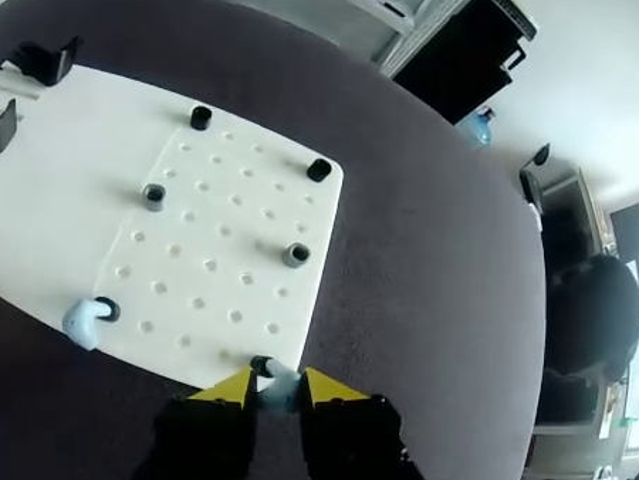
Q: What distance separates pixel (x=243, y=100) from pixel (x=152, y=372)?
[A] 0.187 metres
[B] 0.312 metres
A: [A] 0.187 metres
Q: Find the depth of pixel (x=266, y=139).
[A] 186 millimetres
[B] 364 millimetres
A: [A] 186 millimetres
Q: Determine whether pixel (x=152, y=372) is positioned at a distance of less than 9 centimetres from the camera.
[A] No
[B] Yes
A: [A] No
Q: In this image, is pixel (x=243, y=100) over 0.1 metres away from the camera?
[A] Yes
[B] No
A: [A] Yes
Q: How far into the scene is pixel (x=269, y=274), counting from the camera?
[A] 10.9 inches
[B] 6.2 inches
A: [B] 6.2 inches
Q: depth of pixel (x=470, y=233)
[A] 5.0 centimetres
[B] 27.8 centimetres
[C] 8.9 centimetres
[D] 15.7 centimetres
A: [B] 27.8 centimetres
